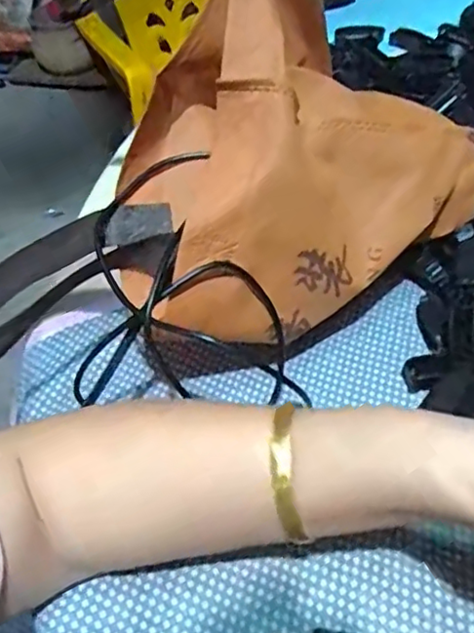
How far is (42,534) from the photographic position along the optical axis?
296 mm

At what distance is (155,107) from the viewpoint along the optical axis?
0.336 metres

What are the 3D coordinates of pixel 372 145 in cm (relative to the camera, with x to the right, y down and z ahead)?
(8.0, -10.2, 36.8)

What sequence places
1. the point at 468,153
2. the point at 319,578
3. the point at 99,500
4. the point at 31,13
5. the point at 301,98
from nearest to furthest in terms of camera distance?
1. the point at 99,500
2. the point at 319,578
3. the point at 301,98
4. the point at 468,153
5. the point at 31,13

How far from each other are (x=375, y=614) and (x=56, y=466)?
0.166 m

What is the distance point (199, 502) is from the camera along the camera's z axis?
0.282m

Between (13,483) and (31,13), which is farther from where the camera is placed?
(31,13)

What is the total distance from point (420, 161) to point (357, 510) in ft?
0.737

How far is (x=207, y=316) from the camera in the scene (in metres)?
0.335

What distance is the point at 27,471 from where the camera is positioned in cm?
30.0

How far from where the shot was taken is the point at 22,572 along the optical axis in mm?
290

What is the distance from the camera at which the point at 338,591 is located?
317 mm

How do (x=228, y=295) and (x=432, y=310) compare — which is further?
(x=432, y=310)

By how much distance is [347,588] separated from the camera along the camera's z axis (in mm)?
317

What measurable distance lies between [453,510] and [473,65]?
479mm

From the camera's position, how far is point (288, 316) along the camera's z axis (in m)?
0.359

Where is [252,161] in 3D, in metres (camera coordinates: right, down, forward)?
(0.008, -0.079, 0.316)

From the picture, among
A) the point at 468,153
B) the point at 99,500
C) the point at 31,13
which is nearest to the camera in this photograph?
the point at 99,500

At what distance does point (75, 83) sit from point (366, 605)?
2695 millimetres

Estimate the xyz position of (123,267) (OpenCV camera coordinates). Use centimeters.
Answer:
(-6.4, -2.8, 35.0)

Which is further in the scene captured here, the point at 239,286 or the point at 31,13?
the point at 31,13

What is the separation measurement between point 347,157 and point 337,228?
0.145 ft

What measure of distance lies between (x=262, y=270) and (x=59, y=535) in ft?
0.534
